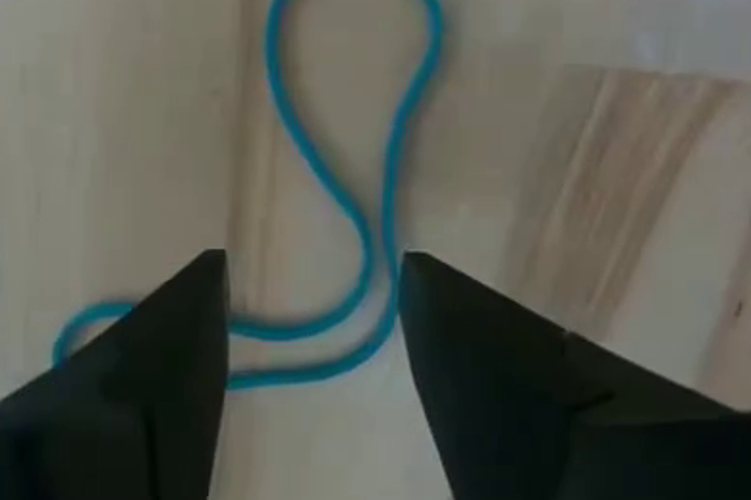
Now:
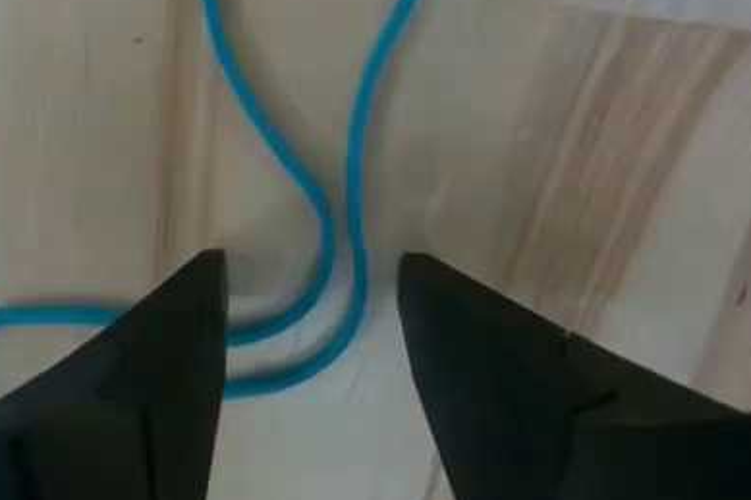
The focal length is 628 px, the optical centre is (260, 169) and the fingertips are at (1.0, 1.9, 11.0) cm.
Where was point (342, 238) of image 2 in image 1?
[378, 251]
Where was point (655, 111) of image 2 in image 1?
[649, 147]
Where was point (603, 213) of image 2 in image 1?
[606, 233]
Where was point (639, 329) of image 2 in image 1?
[644, 335]
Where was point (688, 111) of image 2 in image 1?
[679, 147]
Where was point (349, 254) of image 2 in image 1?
[384, 265]
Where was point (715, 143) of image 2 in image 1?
[706, 175]
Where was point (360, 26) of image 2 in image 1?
[392, 79]
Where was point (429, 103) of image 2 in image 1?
[451, 141]
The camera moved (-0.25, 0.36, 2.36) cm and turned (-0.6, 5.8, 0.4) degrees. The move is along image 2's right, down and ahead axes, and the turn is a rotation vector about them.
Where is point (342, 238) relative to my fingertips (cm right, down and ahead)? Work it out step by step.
Same point in image 1: (378, 251)
Lens distortion: small
Without the rotation = (378, 251) rotated by (0.6, -5.8, -0.4) degrees = (314, 243)
Shift in x = 314 - 342 = -28 px
Pixels from centre = 314 - 260 = 54 px
Depth = (focal length * move right - pixels from centre * move ahead) / shift = (628 * (-0.25) - 54 * 2.36) / (-28) = (-157 - 127.44) / (-28) = -284.44 / (-28) = 10.2 cm
Right of the camera = (x - centre x) * depth / focal length = (342 - 260) * 10.2 / 628 = 1.3 cm
Down from the camera = (y - centre y) * depth / focal length = (238 - 169) * 10.2 / 628 = 1.1 cm
From the fingertips = (right, down, depth) - fingertips = (1.3, 1.1, 10.2) - (1.0, 1.9, 11.0) = (0.3, -0.8, -0.8) cm
Would closing now pinch that exact spot? maybe
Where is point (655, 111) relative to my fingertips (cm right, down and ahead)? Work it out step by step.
Same point in image 1: (649, 147)
Lens distortion: small
Without the rotation = (649, 147) rotated by (0.6, -5.8, -0.4) degrees = (566, 139)
Shift in x = 566 - 655 = -89 px
Pixels from centre = 566 - 260 = 306 px
Depth = (focal length * move right - pixels from centre * move ahead) / shift = (628 * (-0.25) - 306 * 2.36) / (-89) = (-157 - 722.16) / (-89) = -879.16 / (-89) = 9.9 cm
Right of the camera = (x - centre x) * depth / focal length = (655 - 260) * 9.9 / 628 = 6.2 cm
Down from the camera = (y - centre y) * depth / focal length = (111 - 169) * 9.9 / 628 = -0.9 cm
From the fingertips = (right, down, depth) - fingertips = (6.2, -0.9, 9.9) - (1.0, 1.9, 11.0) = (5.2, -2.8, -1.1) cm
Would closing now pinch that exact spot? no
